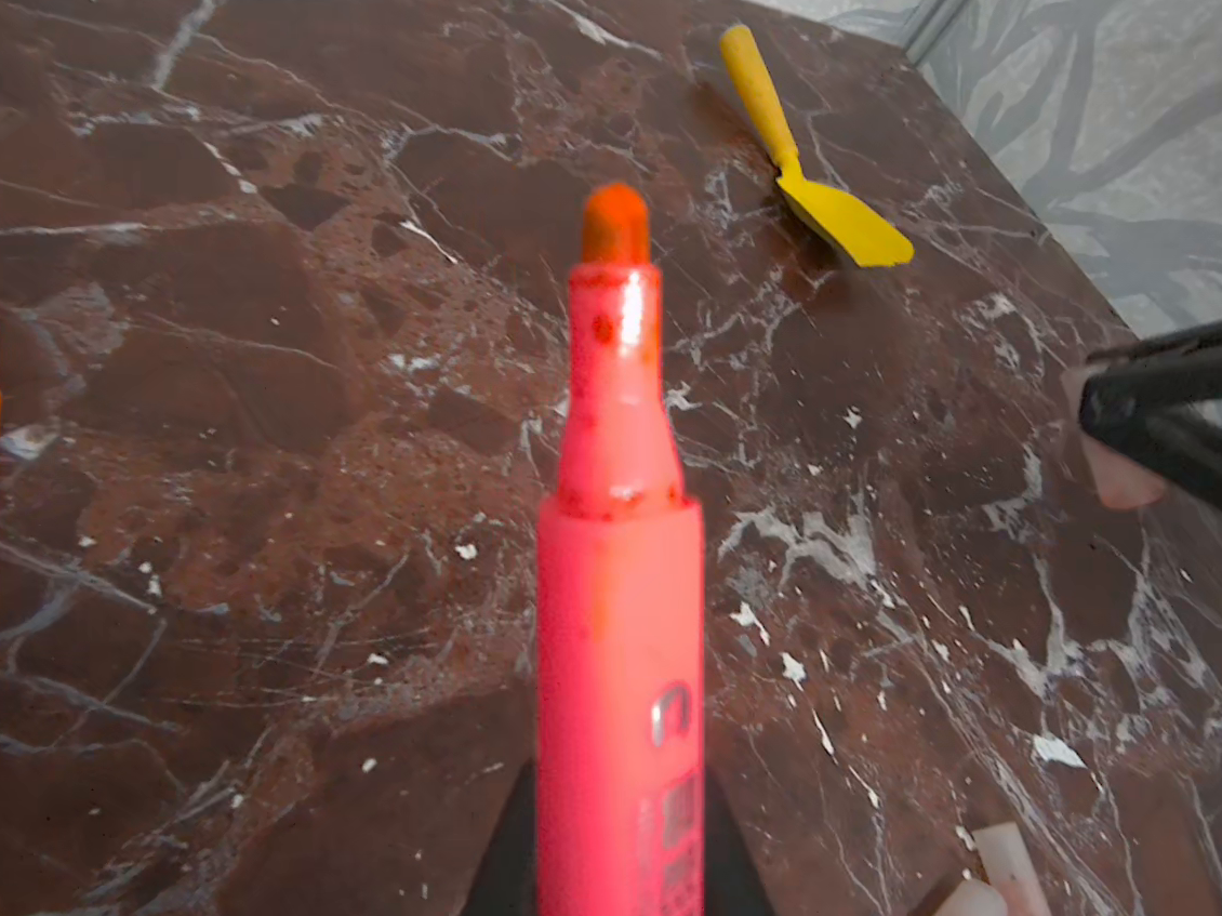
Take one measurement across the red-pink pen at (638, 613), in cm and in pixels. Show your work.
Real span ~ 1.4 cm
Endpoints: (538, 613), (703, 613)
Span in pixels = 703 - 538 = 165 px
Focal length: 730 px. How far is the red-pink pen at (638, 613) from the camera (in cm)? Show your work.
Distance = focal length * real span / span in pixels = 730 * 1.4 / 165 = 6.2 cm
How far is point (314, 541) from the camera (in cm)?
21.7
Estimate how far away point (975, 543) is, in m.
0.36
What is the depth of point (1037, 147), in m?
0.74
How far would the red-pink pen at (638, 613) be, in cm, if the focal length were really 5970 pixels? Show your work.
Distance = focal length * real span / span in pixels = 5970 * 1.4 / 165 = 50.7 cm
